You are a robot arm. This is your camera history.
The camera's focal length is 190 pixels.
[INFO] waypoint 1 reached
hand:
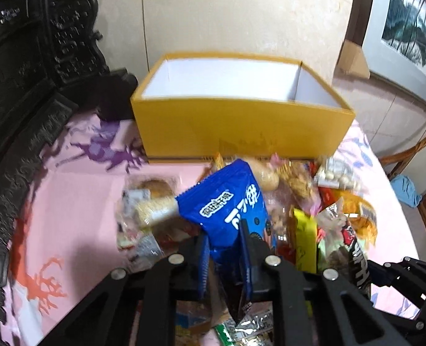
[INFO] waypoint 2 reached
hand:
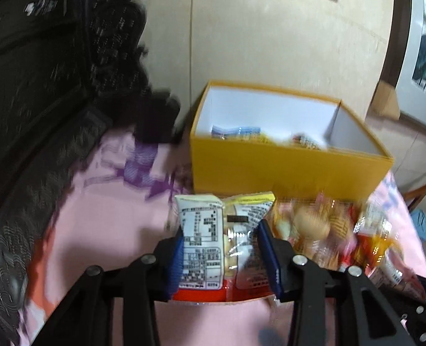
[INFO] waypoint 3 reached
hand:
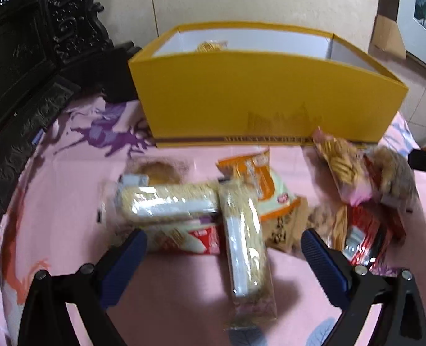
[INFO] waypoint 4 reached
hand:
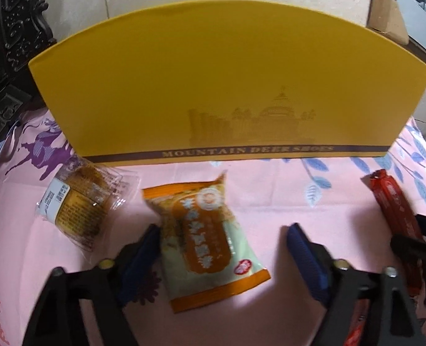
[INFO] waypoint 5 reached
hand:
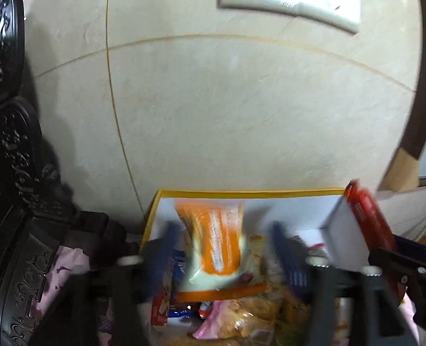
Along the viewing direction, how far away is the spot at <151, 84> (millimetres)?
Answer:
194 mm
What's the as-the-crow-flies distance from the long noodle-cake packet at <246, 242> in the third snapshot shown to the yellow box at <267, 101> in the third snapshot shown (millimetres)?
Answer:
133 mm
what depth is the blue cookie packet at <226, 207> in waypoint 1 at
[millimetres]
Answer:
121 mm
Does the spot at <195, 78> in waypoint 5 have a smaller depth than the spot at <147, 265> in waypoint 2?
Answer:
No
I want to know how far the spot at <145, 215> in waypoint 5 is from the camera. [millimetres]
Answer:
325 mm
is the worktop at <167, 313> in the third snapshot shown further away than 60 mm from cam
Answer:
Yes
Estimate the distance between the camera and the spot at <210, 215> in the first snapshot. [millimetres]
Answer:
110 mm
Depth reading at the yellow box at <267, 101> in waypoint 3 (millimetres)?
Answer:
175 mm
